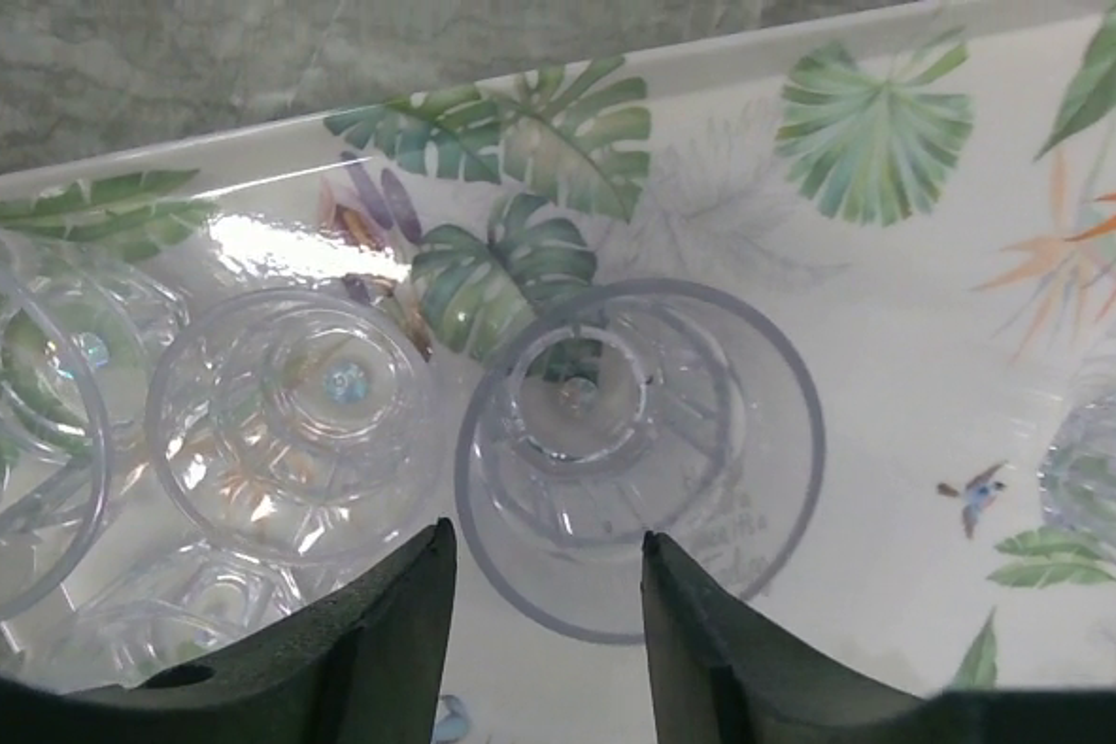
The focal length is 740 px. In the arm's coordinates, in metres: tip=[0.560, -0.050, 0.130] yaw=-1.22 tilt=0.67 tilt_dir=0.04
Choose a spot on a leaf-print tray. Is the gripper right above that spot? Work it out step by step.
Leaf-print tray: at (939, 187)
Where the gripper would land: (491, 436)
Offset right in the picture ≈ 0.155 m
Offset up in the picture ≈ 0.082 m
Picture right, in the arm's axes = (cos(yaw), sin(yaw)) = (cos(-1.22), sin(-1.22)) = (0.344, -0.939)
Picture up, in the arm's axes = (-sin(yaw), cos(yaw)) = (0.939, 0.344)
Move = offset right × picture right + offset up × picture up = 0.155 × (0.344, -0.939) + 0.082 × (0.939, 0.344) = (0.130, -0.117) m
Goal = tip + move = (0.560, -0.050) + (0.130, -0.117) = (0.690, -0.167) m
Length of the move = √(0.130² + (-0.117)²) = 0.175 m
Lined up (within 0.02 m)? 0.175 ≥ 0.02, so no
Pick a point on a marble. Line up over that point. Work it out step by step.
Marble: at (78, 76)
Where the gripper would land: (491, 436)
Offset right in the picture ≈ -0.110 m
Offset up in the picture ≈ 0.105 m
Picture right, in the arm's axes = (cos(yaw), sin(yaw)) = (cos(-1.22), sin(-1.22)) = (0.344, -0.939)
Picture up, in the arm's axes = (-sin(yaw), cos(yaw)) = (0.939, 0.344)
Move = offset right × picture right + offset up × picture up = -0.110 × (0.344, -0.939) + 0.105 × (0.939, 0.344) = (0.061, 0.139) m
Goal = tip + move = (0.560, -0.050) + (0.061, 0.139) = (0.621, 0.089) m
Length of the move = √(0.061² + 0.139²) = 0.152 m
Lined up already (within 0.02 m)? 0.152 ≥ 0.02, so no
